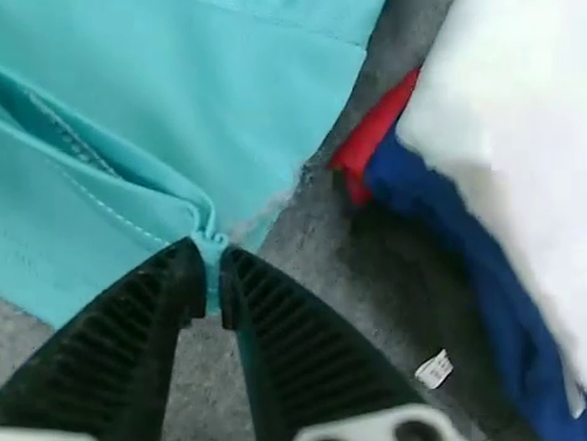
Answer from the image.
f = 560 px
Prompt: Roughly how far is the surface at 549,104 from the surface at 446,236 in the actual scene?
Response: about 5 cm

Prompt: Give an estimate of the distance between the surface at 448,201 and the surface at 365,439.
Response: about 11 cm

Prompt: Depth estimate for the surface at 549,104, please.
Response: about 16 cm

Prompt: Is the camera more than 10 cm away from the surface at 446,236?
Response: yes

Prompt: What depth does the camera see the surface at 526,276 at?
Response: about 16 cm

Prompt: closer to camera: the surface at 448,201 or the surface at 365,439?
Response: the surface at 365,439

